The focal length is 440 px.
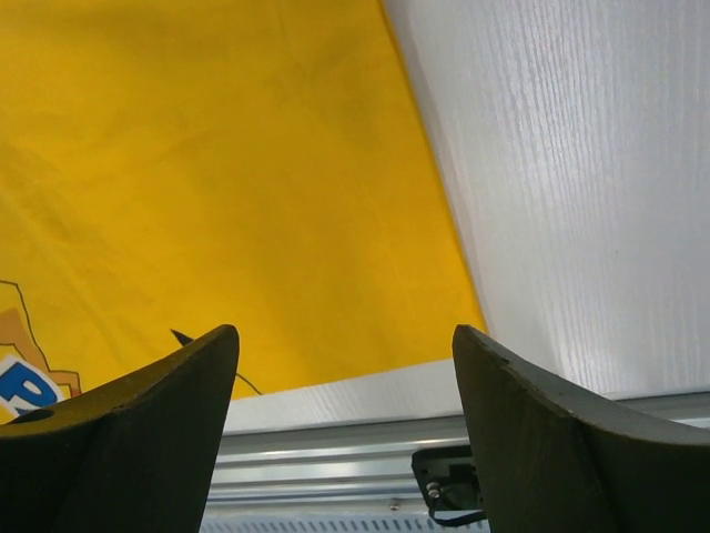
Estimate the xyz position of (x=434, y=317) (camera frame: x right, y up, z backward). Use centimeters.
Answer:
(5.1, -3.0, -28.0)

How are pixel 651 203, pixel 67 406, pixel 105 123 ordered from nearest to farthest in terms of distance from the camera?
pixel 67 406
pixel 651 203
pixel 105 123

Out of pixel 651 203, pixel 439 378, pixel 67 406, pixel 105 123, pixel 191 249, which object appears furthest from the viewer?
pixel 439 378

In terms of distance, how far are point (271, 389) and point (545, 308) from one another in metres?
0.21

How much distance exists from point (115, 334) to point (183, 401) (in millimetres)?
278

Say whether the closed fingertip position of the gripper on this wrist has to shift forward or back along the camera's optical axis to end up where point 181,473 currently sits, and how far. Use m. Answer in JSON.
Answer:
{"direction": "back", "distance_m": 0.051}

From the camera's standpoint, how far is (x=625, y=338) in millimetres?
268

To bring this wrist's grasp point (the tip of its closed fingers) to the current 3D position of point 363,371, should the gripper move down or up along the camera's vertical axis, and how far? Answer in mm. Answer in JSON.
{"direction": "down", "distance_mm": 53}

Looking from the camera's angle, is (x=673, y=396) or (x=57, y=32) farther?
(x=673, y=396)

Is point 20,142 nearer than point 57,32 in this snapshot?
No

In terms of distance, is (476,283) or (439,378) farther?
(439,378)

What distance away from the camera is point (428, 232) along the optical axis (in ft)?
0.82

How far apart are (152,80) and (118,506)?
0.723 feet

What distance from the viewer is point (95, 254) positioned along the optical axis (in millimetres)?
295

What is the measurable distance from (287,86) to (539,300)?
18.9 centimetres

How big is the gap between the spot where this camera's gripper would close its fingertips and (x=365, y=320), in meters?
0.14

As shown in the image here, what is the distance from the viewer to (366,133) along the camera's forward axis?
0.23 m

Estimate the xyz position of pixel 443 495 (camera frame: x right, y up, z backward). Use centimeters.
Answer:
(7.5, -19.2, -36.8)

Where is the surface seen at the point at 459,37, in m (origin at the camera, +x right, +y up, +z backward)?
(0.048, 0.107, -0.198)

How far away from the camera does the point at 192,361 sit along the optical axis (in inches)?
4.13

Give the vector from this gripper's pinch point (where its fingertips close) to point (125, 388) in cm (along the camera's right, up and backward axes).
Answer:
(-4.4, -0.4, 6.0)

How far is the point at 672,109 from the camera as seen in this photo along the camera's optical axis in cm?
20.0

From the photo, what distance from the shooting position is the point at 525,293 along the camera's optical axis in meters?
0.26

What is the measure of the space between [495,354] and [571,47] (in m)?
0.16

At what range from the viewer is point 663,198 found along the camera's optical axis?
0.724 ft

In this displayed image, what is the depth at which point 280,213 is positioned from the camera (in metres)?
0.26

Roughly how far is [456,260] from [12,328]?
0.36 m
